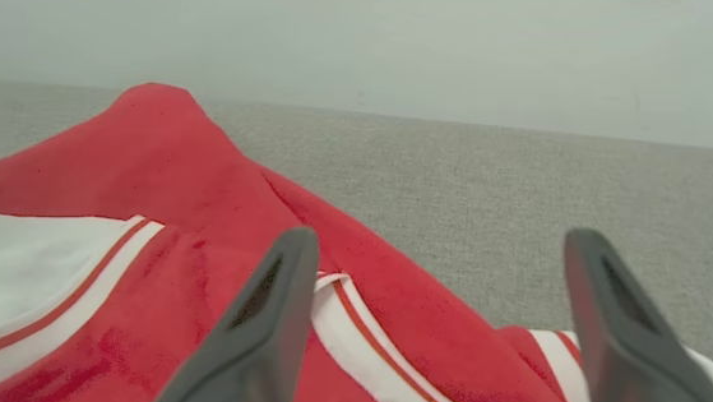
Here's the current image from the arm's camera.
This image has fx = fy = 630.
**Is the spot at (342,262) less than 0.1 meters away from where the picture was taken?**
Nope.

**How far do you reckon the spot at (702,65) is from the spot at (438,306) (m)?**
0.446 meters.

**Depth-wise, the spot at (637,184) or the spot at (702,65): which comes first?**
The spot at (637,184).

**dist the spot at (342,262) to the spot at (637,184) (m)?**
0.209 meters.

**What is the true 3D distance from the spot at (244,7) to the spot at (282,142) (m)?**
0.267 meters.

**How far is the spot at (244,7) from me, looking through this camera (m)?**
0.628 meters.

